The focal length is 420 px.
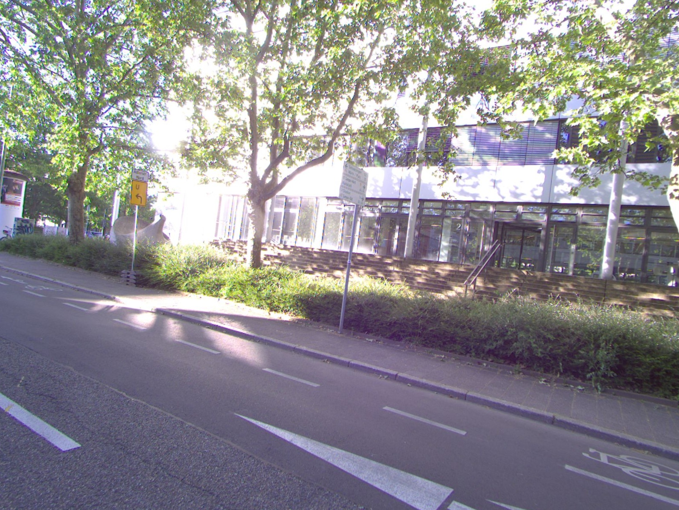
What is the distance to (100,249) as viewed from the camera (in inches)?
587

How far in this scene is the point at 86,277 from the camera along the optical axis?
1407 centimetres

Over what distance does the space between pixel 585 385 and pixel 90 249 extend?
15.7 metres

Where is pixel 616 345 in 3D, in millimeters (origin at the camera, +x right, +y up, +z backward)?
(4494, -1406, -6714)

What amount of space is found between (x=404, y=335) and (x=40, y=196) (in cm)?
4960

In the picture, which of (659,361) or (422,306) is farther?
(422,306)

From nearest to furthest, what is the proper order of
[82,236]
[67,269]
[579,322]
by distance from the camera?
[579,322]
[67,269]
[82,236]

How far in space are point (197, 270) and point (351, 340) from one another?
6.08 metres

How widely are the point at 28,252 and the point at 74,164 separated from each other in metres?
4.01

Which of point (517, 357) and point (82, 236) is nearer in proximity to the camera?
point (517, 357)

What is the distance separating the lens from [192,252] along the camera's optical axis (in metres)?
13.2

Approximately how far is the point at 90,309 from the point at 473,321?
8047 millimetres

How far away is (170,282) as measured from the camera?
498 inches

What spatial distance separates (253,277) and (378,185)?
13853 millimetres

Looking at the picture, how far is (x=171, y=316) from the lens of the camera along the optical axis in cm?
949

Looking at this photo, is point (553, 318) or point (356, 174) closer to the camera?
point (553, 318)

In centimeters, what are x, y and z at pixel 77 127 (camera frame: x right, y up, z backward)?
(-936, 437, -1513)

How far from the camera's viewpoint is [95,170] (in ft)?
62.2

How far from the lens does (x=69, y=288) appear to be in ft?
39.0

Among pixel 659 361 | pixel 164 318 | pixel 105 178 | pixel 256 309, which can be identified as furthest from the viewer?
pixel 105 178

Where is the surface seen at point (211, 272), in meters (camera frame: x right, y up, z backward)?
(-3.77, -0.51, -12.38)

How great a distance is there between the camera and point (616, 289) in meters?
13.8

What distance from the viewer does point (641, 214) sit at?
69.7 ft
